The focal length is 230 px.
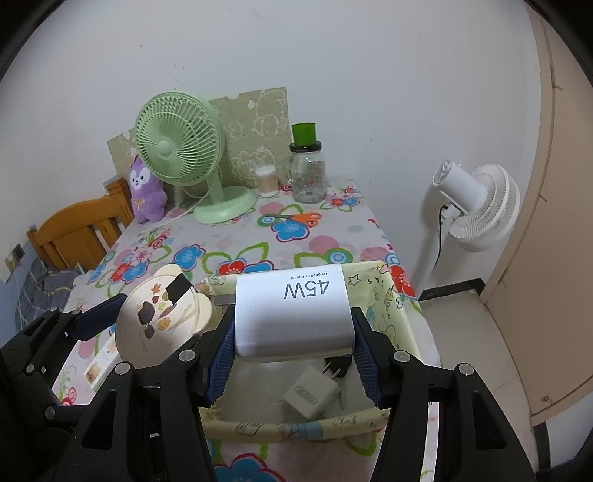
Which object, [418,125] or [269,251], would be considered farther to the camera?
[418,125]

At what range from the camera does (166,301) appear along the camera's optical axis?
0.131 metres

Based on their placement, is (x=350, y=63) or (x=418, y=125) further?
(x=418, y=125)

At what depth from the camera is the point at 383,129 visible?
0.549 m

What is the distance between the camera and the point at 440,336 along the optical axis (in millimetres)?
932

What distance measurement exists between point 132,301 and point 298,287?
0.123 m

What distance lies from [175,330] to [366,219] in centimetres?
42.4

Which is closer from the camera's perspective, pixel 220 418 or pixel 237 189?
pixel 220 418

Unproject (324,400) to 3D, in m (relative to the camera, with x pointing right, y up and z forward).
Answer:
(0.027, -0.136, 0.181)

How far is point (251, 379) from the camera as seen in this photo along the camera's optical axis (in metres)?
0.225

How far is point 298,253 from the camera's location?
40.0 centimetres

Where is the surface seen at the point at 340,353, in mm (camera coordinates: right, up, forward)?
(22, -48, 101)

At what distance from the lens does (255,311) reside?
0.106 m

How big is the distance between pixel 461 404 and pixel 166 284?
17.2 centimetres

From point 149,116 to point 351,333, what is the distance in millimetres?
489

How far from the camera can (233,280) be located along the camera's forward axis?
228 mm

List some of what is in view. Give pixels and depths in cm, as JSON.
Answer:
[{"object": "white charger", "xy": [293, 315], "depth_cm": 10.3}, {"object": "fabric bin", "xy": [389, 297], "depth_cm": 19.8}]

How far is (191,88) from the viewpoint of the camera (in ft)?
1.468
